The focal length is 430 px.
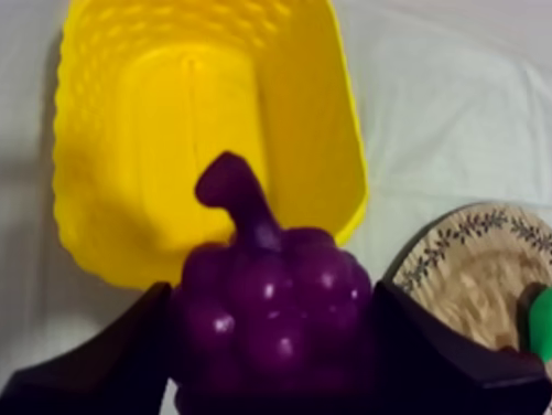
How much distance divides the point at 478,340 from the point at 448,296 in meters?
0.065

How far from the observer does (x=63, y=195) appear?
0.225 m

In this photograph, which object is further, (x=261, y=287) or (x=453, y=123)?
(x=453, y=123)

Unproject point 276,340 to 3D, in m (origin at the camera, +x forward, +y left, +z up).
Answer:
(0.103, 0.000, -0.033)

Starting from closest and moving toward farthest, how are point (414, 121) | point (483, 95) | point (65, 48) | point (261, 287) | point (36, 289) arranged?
point (261, 287) < point (65, 48) < point (36, 289) < point (414, 121) < point (483, 95)

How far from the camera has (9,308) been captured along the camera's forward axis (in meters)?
0.297

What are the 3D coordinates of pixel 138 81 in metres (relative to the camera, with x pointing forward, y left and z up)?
(0.357, 0.123, 0.114)

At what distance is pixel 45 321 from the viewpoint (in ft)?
0.997

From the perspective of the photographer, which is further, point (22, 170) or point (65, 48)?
point (22, 170)

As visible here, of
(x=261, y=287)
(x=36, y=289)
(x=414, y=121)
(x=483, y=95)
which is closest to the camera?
(x=261, y=287)

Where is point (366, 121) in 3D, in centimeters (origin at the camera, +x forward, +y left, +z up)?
(40.7, -8.9, 8.4)

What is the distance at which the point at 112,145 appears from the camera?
13.28 inches

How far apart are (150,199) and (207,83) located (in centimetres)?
11.8

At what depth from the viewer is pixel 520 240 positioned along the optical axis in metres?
0.421

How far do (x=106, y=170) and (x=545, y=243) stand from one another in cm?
47.2

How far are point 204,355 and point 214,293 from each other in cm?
1.7

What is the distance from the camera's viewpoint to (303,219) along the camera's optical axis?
1.056ft

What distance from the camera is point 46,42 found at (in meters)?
0.343

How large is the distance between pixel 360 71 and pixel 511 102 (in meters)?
0.217

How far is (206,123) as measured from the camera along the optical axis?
36.6 cm

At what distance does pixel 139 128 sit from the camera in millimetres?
351

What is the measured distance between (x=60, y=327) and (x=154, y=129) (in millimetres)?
186

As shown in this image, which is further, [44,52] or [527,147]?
[527,147]
